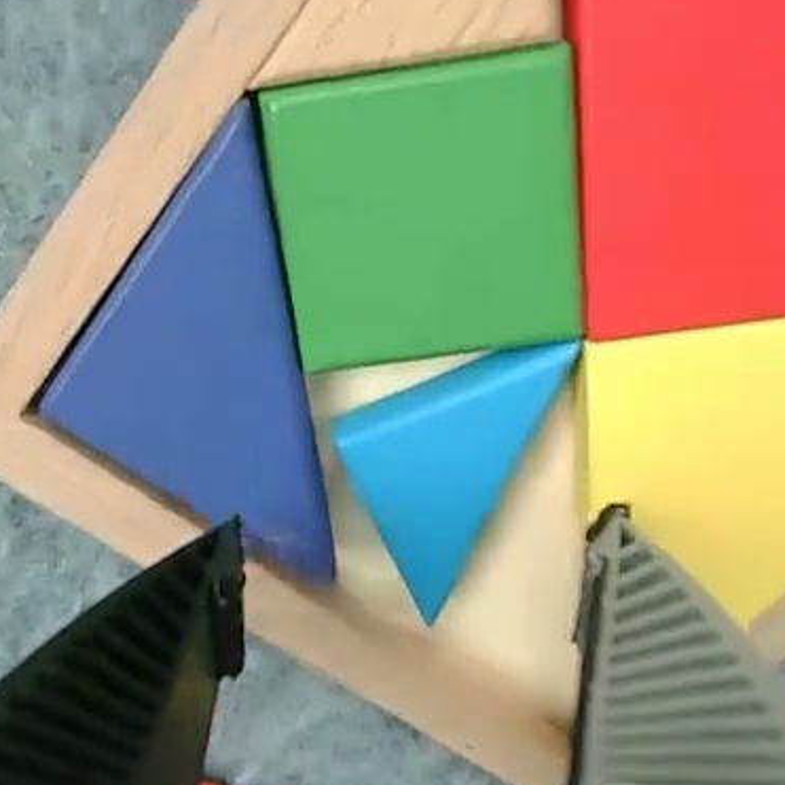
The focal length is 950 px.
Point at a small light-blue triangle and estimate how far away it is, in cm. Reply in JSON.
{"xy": [445, 443], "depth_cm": 12.8}
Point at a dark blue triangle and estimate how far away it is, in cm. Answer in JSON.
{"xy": [202, 371], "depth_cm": 12.4}
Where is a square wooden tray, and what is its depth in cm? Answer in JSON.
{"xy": [132, 199], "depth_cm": 11.4}
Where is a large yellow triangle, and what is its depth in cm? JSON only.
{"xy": [762, 443], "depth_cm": 12.5}
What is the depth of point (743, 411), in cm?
12.4
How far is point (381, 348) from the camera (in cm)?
12.0
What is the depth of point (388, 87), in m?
0.107
